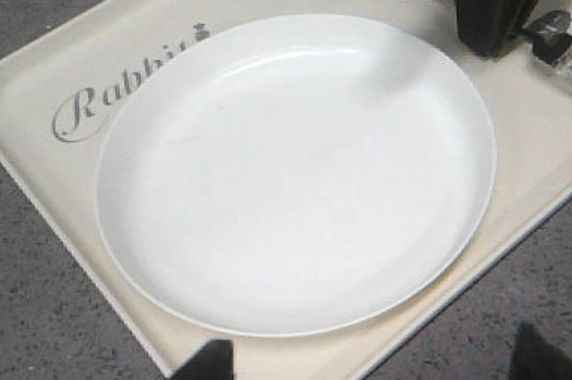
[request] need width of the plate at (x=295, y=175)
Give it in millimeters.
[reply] About 183 mm across.
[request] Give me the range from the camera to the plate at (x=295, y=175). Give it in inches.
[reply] Roughly 13.9 in.
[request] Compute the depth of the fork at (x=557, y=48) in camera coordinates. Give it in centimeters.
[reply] Estimated at 36.8 cm.
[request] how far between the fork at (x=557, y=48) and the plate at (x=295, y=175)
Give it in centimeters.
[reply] That's roughly 14.5 cm.
